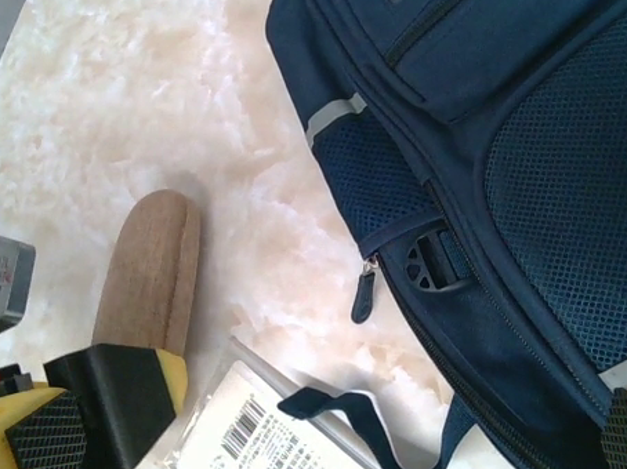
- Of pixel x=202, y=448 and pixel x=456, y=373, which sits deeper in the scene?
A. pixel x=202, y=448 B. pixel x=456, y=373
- A
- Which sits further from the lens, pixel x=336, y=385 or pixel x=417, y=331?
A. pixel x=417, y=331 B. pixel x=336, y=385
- B
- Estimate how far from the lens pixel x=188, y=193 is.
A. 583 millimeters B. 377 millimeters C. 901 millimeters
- B
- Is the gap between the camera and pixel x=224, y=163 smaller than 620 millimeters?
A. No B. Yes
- B
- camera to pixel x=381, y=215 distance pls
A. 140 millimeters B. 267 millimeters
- B
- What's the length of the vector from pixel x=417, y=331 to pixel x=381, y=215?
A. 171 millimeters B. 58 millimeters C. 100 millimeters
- B
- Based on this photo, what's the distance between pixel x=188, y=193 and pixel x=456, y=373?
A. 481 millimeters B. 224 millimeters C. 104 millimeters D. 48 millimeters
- B
